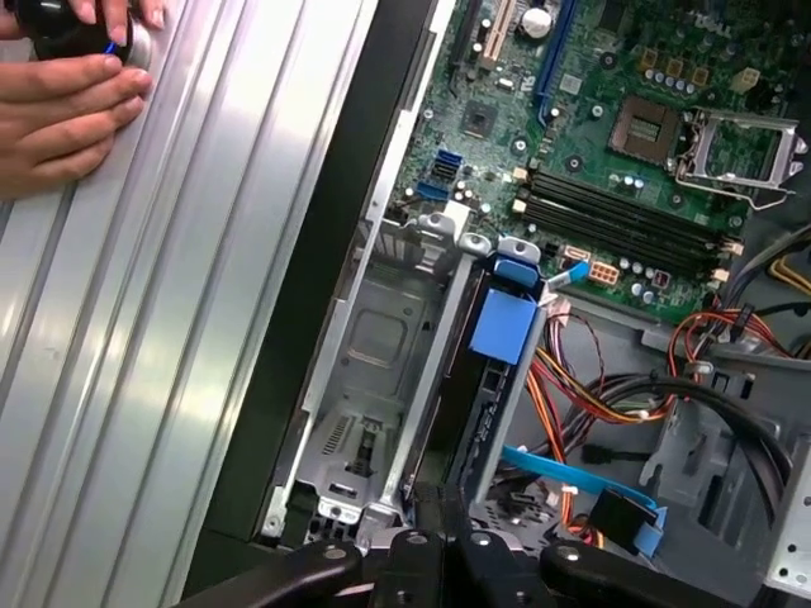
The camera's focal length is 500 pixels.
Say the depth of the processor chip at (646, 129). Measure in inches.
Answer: The depth is 13.4 in.
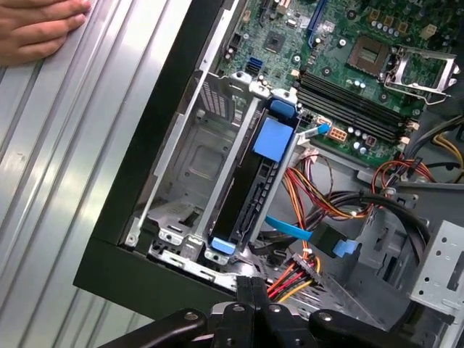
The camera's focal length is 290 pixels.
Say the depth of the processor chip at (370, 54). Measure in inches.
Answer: The depth is 13.4 in.
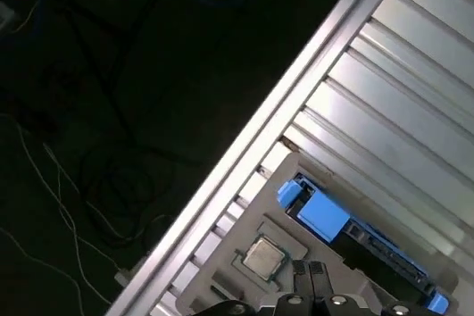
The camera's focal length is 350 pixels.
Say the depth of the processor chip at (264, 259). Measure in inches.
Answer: The depth is 13.8 in.
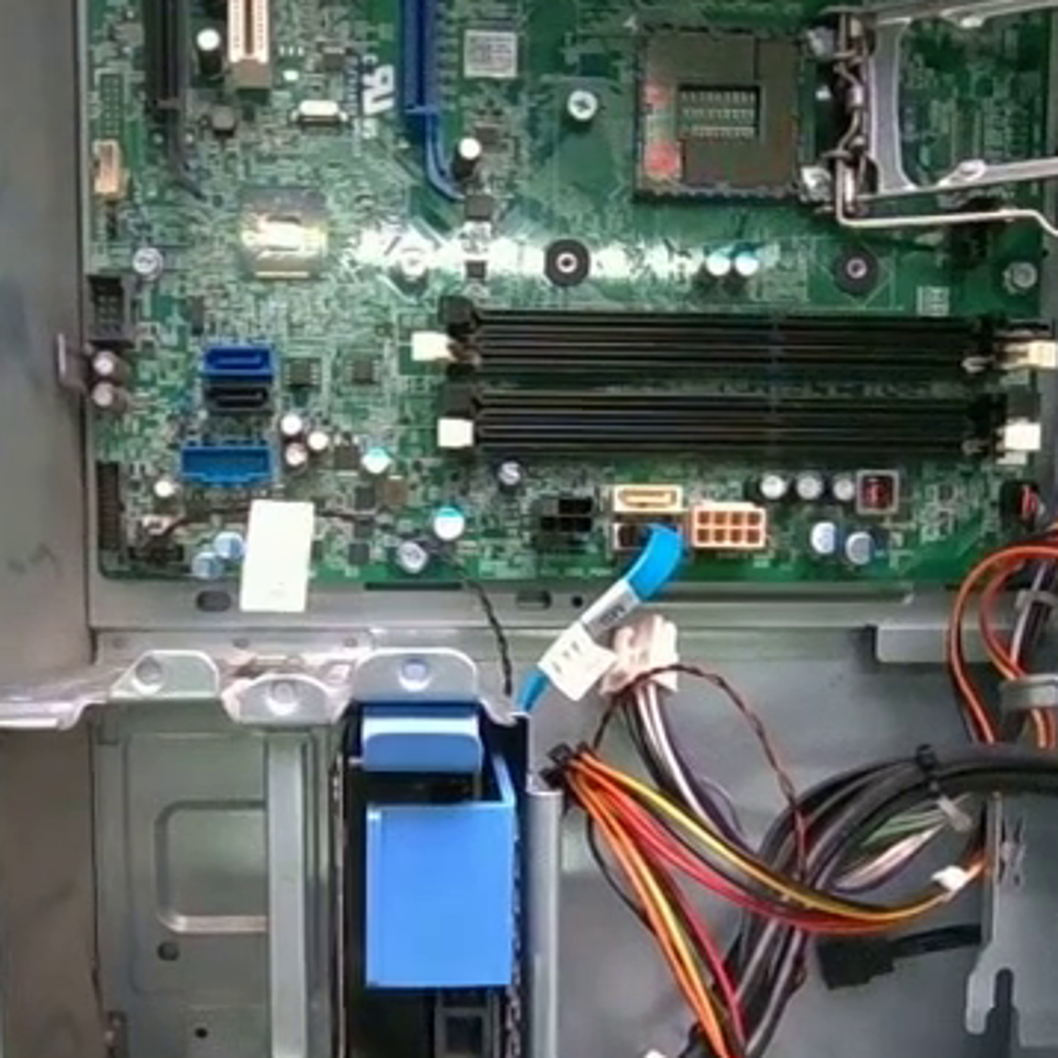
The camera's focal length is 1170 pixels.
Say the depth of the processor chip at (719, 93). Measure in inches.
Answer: The depth is 11.5 in.
